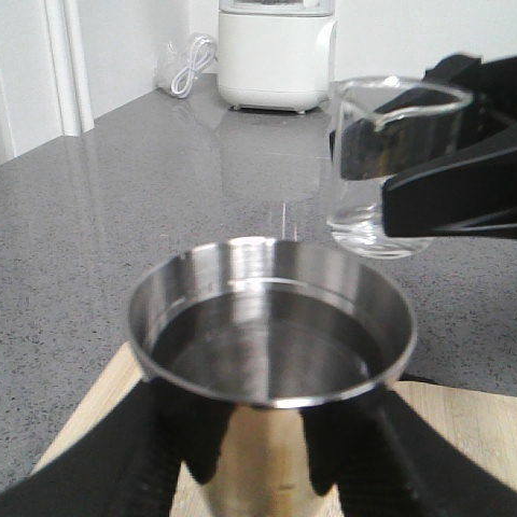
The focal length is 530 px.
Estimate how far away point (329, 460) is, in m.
0.083
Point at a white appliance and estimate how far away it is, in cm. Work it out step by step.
Location: (276, 43)
Edge pixels: (218, 56), (333, 56)
Size in the image = 333 - 218 = 115 px
Real size ≈ 20.5 cm
Depth = focal length * real size / size in the image = 530 * 20.5 / 115 = 94.5 cm
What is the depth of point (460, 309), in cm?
41.5
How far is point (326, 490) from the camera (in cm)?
9.2
